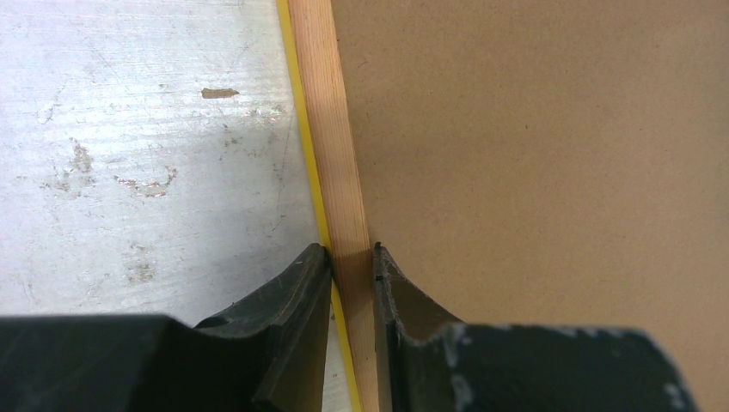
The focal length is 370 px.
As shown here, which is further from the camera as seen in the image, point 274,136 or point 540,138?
point 540,138

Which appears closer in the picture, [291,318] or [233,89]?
[291,318]

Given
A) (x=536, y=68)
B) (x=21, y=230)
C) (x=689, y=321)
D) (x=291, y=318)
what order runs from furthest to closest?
(x=689, y=321) → (x=536, y=68) → (x=21, y=230) → (x=291, y=318)

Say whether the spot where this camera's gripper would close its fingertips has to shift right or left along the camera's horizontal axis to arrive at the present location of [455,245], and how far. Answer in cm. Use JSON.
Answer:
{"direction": "right", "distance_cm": 4.8}

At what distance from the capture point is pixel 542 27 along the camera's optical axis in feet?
0.559

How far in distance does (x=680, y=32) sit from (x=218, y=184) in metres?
0.247

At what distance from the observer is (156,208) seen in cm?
13.4

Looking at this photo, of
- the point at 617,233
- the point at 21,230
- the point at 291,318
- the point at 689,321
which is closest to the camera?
the point at 291,318

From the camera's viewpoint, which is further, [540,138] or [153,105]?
[540,138]

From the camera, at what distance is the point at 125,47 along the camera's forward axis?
0.407ft

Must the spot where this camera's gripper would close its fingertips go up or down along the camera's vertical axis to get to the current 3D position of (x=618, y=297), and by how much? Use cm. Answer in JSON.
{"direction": "down", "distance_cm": 3.2}

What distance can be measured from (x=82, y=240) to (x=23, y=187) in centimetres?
2.4

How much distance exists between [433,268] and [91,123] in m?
0.143

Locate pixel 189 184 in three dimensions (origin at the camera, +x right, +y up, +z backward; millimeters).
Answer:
(-64, 10, -136)

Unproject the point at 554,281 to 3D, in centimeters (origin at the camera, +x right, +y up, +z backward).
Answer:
(10.0, -3.7, -19.3)

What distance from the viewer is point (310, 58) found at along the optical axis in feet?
0.438

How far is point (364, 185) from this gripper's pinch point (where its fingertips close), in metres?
0.028

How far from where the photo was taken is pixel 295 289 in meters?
0.095

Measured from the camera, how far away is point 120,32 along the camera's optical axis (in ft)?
0.403

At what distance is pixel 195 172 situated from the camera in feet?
0.448

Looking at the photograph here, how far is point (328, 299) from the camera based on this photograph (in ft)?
0.290

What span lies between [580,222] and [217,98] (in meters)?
0.184

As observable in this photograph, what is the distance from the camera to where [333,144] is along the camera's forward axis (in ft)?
0.461

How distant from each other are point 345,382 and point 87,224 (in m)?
0.119

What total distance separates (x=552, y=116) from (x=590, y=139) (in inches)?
1.08

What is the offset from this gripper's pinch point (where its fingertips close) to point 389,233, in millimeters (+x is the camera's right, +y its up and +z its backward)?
(17, 7, -11)

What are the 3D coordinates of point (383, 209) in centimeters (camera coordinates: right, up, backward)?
(0.9, 0.1, -15.9)
